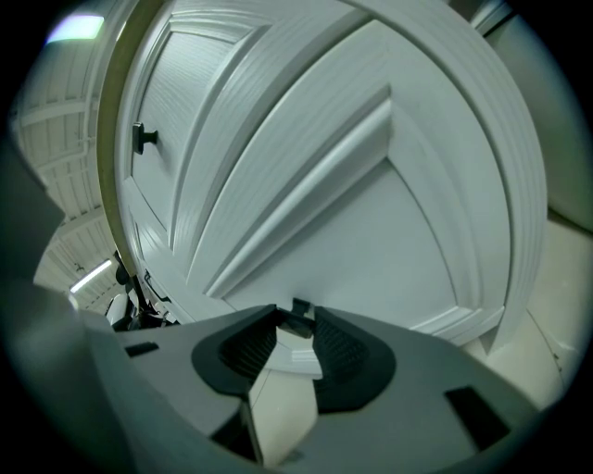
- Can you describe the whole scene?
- A wide-angle camera looks past a gripper with two dark fingers at white cabinet fronts with raised panels and black knobs. On the left, beyond the cabinet, there is a pale ceiling with lights and some dark clutter below. A pale floor shows at the lower right.
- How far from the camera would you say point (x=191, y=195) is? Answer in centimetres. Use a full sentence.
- Relative to the camera, point (x=191, y=195) sits at a depth of 8.7 centimetres.
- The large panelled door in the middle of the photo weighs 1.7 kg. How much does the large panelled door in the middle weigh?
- It weighs 1.7 kg.
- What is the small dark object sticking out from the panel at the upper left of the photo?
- It is a black knob.
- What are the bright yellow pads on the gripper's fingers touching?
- The pads on the gripper's fingers are black, not bright yellow.
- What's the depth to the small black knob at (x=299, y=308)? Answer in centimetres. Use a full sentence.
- The depth at the small black knob at (x=299, y=308) is 11.0 centimetres.
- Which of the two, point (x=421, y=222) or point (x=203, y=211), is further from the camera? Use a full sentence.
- Out of point (x=421, y=222) and point (x=203, y=211), the one further from the camera is point (x=203, y=211).
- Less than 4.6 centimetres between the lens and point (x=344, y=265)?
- no
